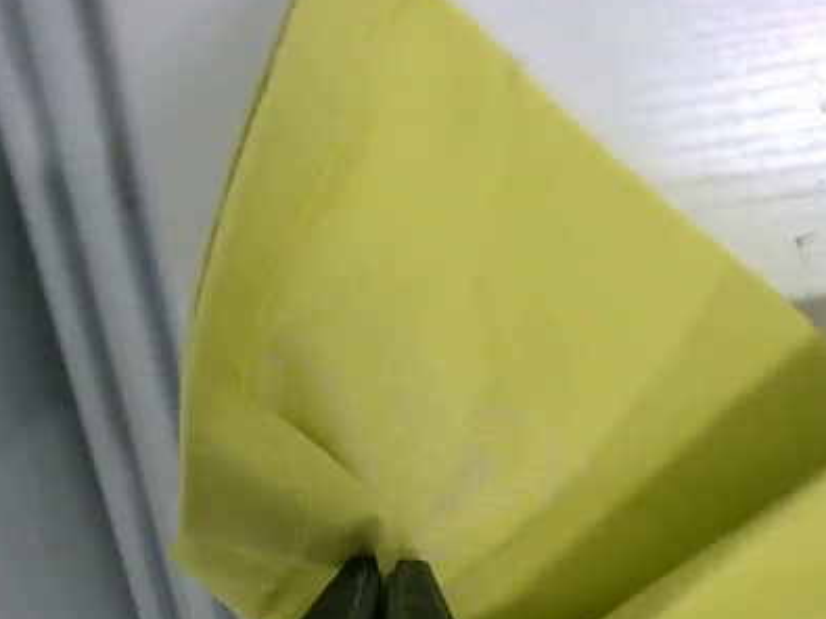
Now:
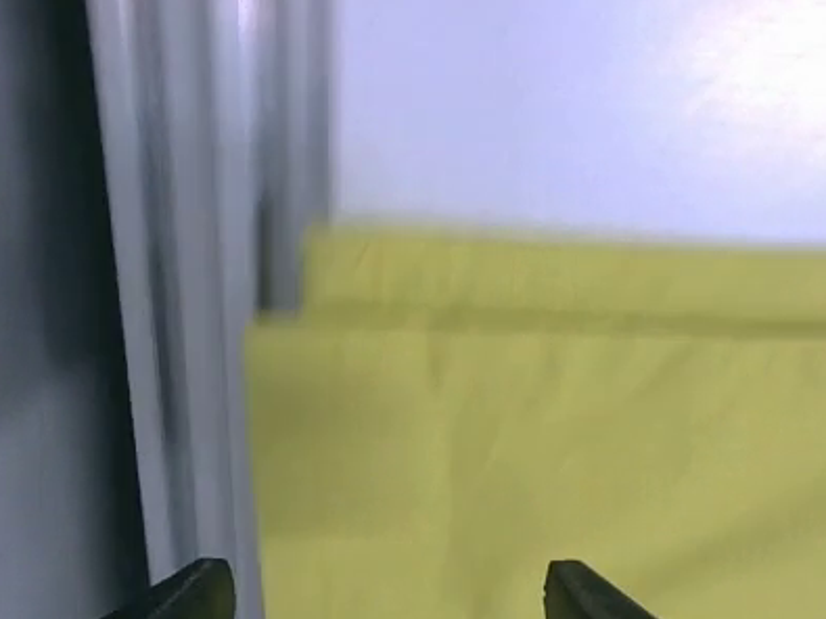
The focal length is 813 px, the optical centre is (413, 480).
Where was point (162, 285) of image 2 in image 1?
[167, 588]
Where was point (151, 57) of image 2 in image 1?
[134, 459]
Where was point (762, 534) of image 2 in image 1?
out of view
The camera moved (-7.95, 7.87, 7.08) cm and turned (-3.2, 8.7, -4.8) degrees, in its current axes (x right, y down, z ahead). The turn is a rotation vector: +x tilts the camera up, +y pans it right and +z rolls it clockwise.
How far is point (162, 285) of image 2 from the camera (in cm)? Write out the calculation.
In image 1: (167, 588)
Lens distortion: small
Corrected for the turn = (167, 588) rotated by (3.2, -8.7, 4.8) degrees = (20, 520)
Disparity in y = 520 - 285 = 235 px
Pixels from centre = 520 - 480 = 40 px
Depth = (focal length · move down - pixels from centre · move ahead) / disparity = (813 · 7.87 - 40 · 7.08) / 235 = (6398.31 - 283.2) / 235 = 6115.11 / 235 = 26.0 cm
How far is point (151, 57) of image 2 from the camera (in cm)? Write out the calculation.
In image 1: (134, 459)
Lens distortion: small
Corrected for the turn = (134, 459) rotated by (3.2, -8.7, 4.8) degrees = (-9, 380)
Disparity in y = 380 - 57 = 323 px
Pixels from centre = 380 - 480 = -100 px
Depth = (focal length · move down - pixels from centre · move ahead) / disparity = (813 · 7.87 - (-100) · 7.08) / 323 = (6398.31 - (-708)) / 323 = 7106.31 / 323 = 22.0 cm
